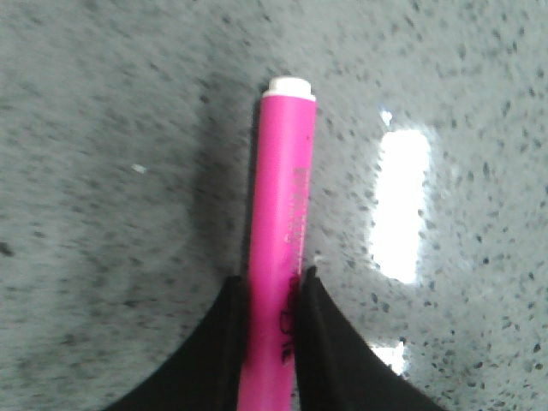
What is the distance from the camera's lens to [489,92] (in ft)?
0.42

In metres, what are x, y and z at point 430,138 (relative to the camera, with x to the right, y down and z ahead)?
(0.048, -0.015, 0.130)

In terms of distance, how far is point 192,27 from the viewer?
133 mm

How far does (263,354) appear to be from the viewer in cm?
10.6

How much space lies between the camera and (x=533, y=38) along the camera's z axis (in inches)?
4.97

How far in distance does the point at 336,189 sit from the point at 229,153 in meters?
0.04

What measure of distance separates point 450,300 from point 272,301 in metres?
0.06

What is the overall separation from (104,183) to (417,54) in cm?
10.6

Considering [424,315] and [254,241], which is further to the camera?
[424,315]

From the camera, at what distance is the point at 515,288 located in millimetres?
131

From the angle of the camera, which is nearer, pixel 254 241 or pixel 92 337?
pixel 254 241

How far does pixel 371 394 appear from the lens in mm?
65

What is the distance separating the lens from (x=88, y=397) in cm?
13.9

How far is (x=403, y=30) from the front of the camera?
129 mm

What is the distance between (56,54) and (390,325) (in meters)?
0.14

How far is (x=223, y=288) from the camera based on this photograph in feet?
0.34

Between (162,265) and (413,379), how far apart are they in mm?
87

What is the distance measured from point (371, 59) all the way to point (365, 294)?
0.240 ft

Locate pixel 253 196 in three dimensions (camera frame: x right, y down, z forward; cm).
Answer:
(-0.7, 0.3, 13.4)

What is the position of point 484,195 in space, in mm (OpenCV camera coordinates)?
(64, 2, 130)
